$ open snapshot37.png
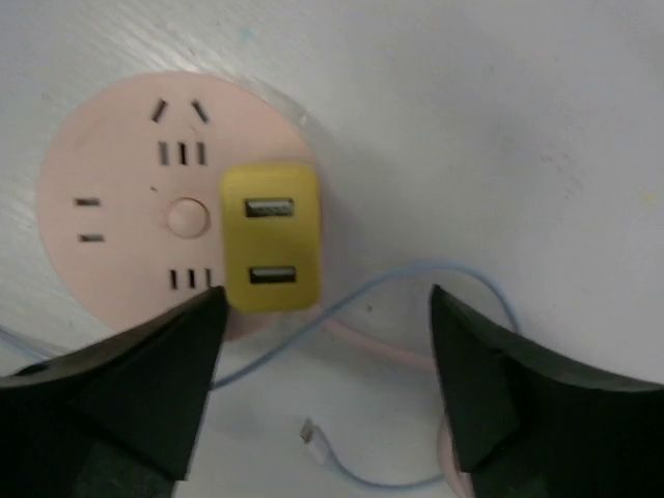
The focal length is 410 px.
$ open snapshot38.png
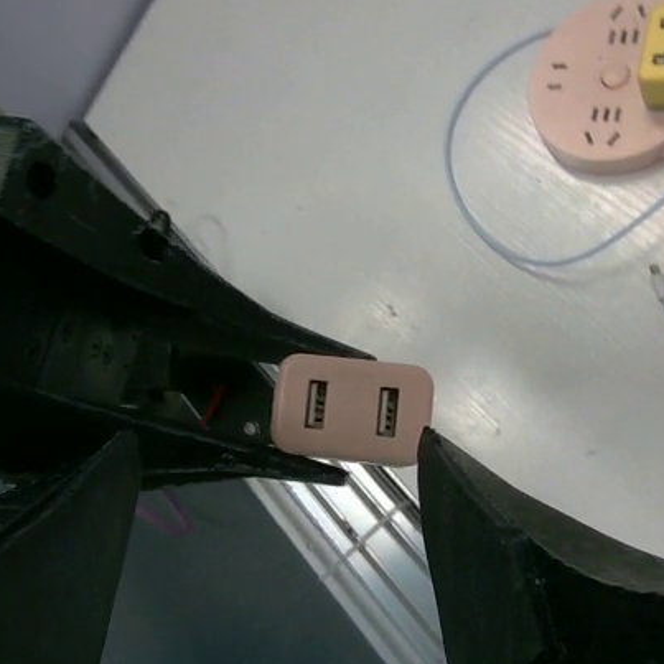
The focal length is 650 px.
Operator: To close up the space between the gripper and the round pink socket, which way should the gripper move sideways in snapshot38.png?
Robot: right
